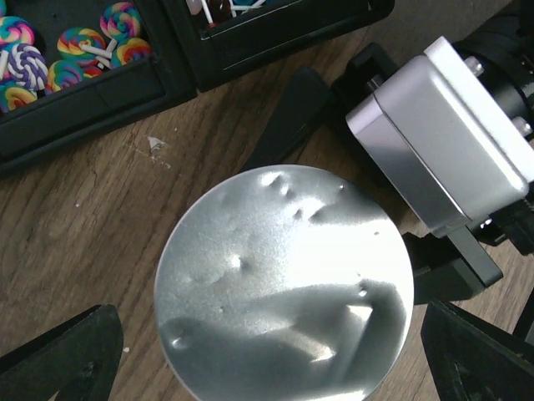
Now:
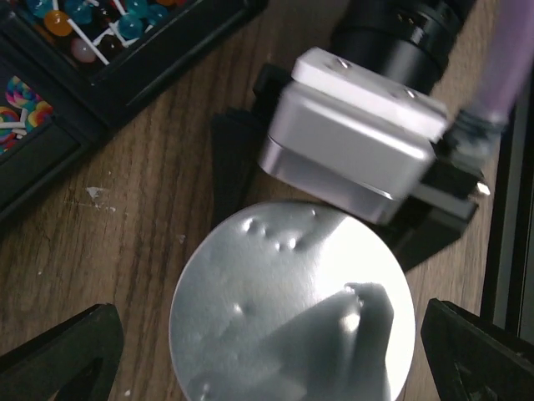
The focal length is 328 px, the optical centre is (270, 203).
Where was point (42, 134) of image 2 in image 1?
[135, 72]
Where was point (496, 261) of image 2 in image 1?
[522, 338]
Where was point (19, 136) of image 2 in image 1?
[100, 65]
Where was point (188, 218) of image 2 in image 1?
hidden
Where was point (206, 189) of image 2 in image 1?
hidden
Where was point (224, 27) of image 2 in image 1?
[340, 23]
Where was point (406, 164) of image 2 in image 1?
moved
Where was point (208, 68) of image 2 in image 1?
[303, 57]
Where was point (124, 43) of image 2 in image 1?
[232, 6]
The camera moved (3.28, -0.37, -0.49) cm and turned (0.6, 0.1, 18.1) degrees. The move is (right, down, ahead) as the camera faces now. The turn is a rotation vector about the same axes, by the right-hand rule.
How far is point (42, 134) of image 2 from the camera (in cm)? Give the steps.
Match in image 1: (135, 72)
Lens distortion: small
Corrected for the turn = (135, 72) rotated by (-0.6, -0.1, -18.1) degrees = (101, 124)
Disparity in x = 101 - 42 = 59 px
Pixels from centre = 101 - 270 = -169 px
Depth = (focal length × move right - pixels from centre × move ahead) / disparity = (328 × 3.28 - (-169) × (-0.49)) / 59 = (1075.84 - 82.81) / 59 = 993.03 / 59 = 16.8 cm
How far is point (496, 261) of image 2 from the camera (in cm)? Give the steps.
Match in image 1: (522, 338)
Lens distortion: small
Corrected for the turn = (522, 338) rotated by (-0.6, -0.1, -18.1) degrees = (552, 257)
Disparity in x = 552 - 496 = 56 px
Pixels from centre = 552 - 270 = 282 px
Depth = (focal length × move right - pixels from centre × move ahead) / disparity = (328 × 3.28 - 282 × (-0.49)) / 56 = (1075.84 - (-138.18)) / 56 = 1214.02 / 56 = 21.7 cm
